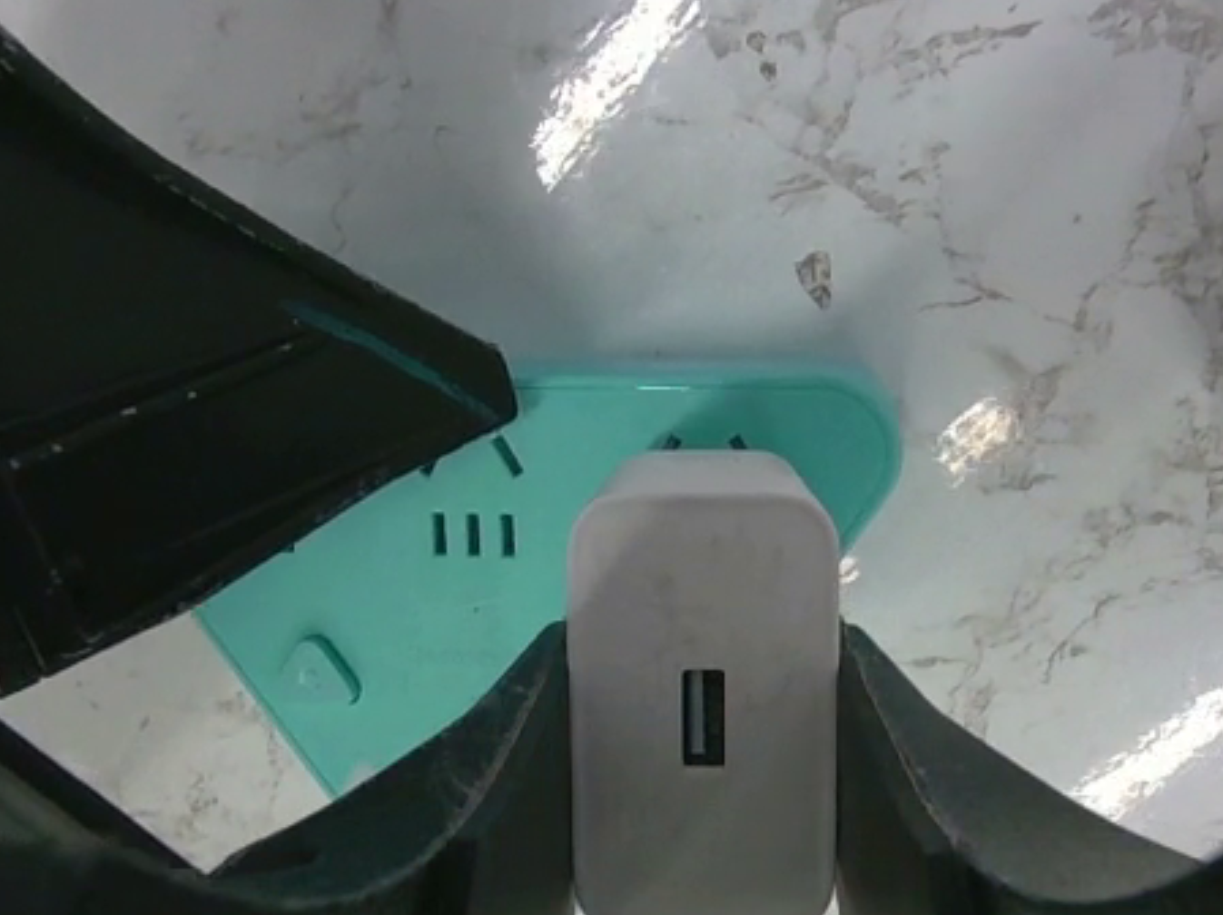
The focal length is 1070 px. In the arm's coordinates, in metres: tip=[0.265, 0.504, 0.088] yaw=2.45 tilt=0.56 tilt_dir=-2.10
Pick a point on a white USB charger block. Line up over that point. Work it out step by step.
White USB charger block: pixel (704, 565)
Spot straight below the gripper: (706, 649)
Error right in the image ≈ 0.002 m
Error up in the image ≈ 0.021 m
Image right, in the arm's axes = (cos(yaw), sin(yaw)) = (cos(2.45), sin(2.45)) = (-0.770, 0.638)
Image up, in the arm's axes = (-sin(yaw), cos(yaw)) = (-0.638, -0.770)
Move = error right * image right + error up * image up = 0.002 * (-0.770, 0.638) + 0.021 * (-0.638, -0.770) = (-0.015, -0.015) m
New position = tip + move = (0.265, 0.504) + (-0.015, -0.015) = (0.250, 0.489) m
Length of the move = sqrt((-0.015)^2 + (-0.015)^2) = 0.021 m
Lined up already (within 0.02 m)? 0.021 >= 0.02, so no
